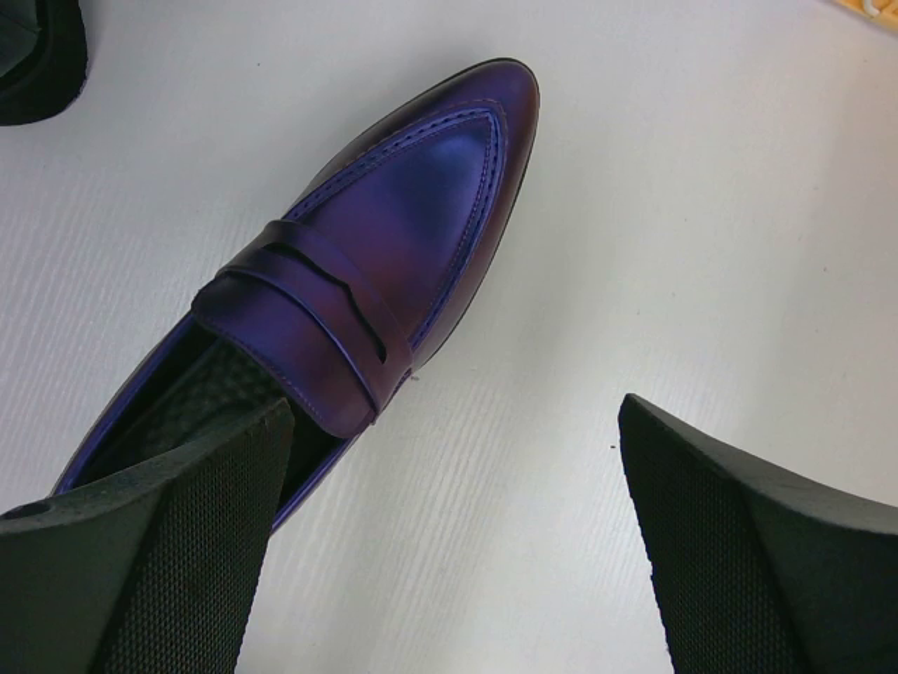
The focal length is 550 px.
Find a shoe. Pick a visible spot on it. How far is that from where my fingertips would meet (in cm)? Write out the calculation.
Where the fingertips would meet: pixel (450, 408), depth: about 14.9 cm
Shoe: pixel (347, 294), depth: about 21.0 cm
Ahead = object depth - fingertip depth = 21.0 - 14.9 = 6.1 cm
Right of the fingertips: about -4.0 cm
Down from the fingertips: about -3.6 cm
Distance = sqrt(ahead^2 + right^2 + down^2) = sqrt(6.1^2 + (-4.0)^2 + (-3.6)^2) = 8.1 cm
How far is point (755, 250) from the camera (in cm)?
34.4
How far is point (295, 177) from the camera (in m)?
0.28
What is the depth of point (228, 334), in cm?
18.4
